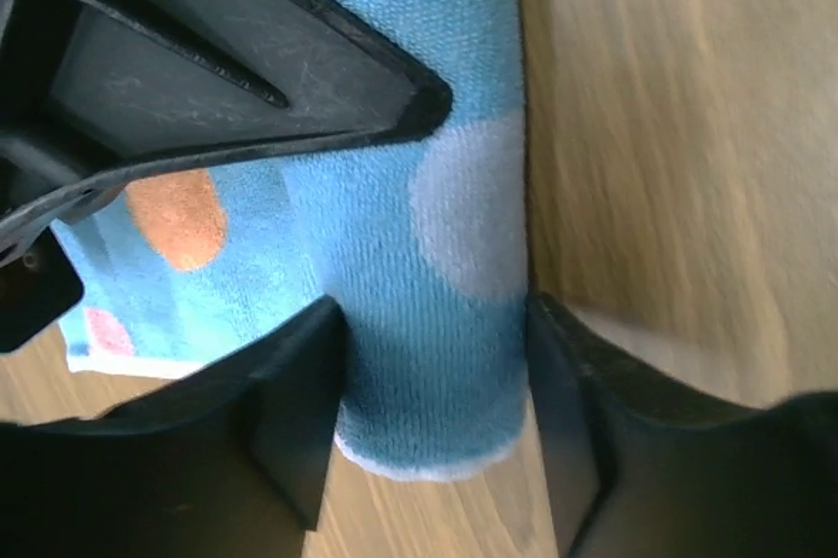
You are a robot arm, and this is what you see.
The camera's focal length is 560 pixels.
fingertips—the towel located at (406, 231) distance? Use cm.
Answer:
approx. 2.8 centimetres
